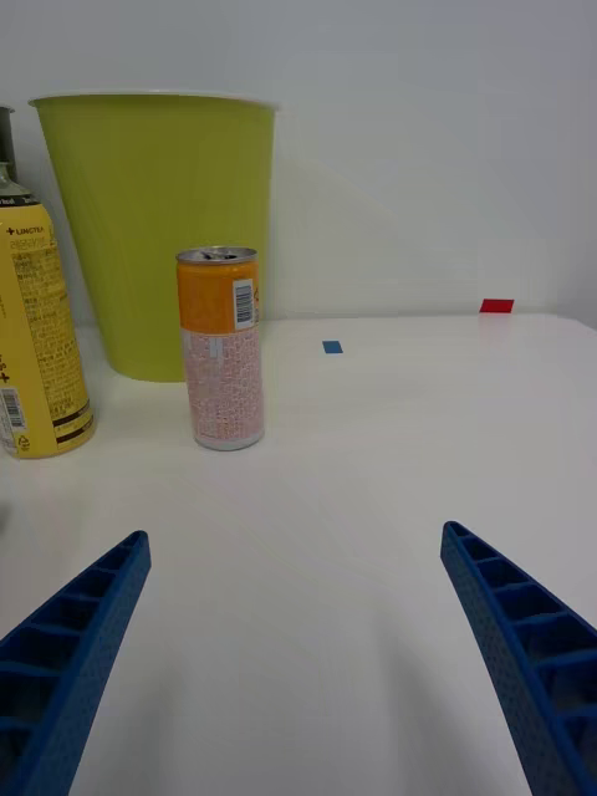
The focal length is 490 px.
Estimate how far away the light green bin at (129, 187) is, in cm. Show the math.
True size ≈ 22.9 cm
Edge pixels: (152, 92), (152, 379)
Size in pixels = 379 - 92 = 287 px
Distance from the camera = focal length * true size / size in pixels = 490 * 22.9 / 287 = 39.1 cm
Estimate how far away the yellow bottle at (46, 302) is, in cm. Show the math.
True size ≈ 15.9 cm
Edge pixels: (46, 212), (46, 455)
Size in pixels = 455 - 212 = 243 px
Distance from the camera = focal length * true size / size in pixels = 490 * 15.9 / 243 = 32.1 cm
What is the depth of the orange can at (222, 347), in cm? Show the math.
True size ≈ 4.9 cm
Edge pixels: (183, 349), (259, 346)
Size in pixels = sqrt((259 - 183)^2 + (349 - 346)^2) = 76 px
Distance from the camera = focal length * true size / size in pixels = 490 * 4.9 / 76 = 31.6 cm
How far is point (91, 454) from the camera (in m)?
0.343
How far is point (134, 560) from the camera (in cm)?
13.6
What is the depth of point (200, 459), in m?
0.339
